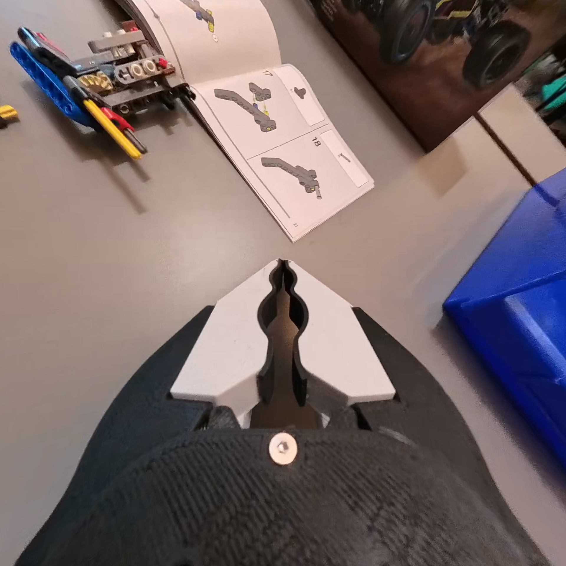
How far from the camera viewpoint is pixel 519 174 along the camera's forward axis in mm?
306

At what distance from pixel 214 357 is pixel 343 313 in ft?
0.162

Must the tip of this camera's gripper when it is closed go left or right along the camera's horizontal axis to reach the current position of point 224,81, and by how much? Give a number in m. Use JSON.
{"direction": "left", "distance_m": 0.044}

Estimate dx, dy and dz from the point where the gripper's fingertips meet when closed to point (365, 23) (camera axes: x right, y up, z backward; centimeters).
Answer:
(7.8, 22.8, -7.0)

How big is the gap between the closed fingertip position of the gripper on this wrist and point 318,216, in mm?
52

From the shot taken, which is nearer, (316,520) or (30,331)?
(316,520)

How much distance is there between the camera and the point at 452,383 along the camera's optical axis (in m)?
0.179

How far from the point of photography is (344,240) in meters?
0.182

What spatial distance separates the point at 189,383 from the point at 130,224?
4.27 inches

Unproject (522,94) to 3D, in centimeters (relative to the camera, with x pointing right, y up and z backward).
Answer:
(219.5, 172.5, -217.3)

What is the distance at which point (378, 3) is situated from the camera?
20.9 centimetres

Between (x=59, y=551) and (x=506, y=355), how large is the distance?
8.89 inches

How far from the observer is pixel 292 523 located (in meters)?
0.040

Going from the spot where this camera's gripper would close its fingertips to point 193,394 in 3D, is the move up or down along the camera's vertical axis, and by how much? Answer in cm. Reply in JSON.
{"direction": "down", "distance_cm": 4.4}

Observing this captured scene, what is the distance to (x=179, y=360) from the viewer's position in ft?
0.239

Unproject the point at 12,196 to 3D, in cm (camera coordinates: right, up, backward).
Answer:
(-13.5, 4.3, -11.8)

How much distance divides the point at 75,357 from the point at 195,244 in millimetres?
79

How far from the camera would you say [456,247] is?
225 mm

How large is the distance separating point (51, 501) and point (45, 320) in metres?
0.074

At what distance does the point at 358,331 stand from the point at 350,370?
18mm

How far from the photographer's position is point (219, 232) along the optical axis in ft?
0.493

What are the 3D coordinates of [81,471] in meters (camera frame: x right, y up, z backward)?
(-0.042, -0.039, -0.049)

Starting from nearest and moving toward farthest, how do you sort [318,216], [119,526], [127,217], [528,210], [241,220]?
[119,526]
[127,217]
[241,220]
[318,216]
[528,210]

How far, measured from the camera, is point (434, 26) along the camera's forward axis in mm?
193

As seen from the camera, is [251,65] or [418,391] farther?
[251,65]

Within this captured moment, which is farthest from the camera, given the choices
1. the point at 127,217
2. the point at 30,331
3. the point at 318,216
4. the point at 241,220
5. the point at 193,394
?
the point at 318,216

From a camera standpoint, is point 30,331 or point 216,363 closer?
point 216,363
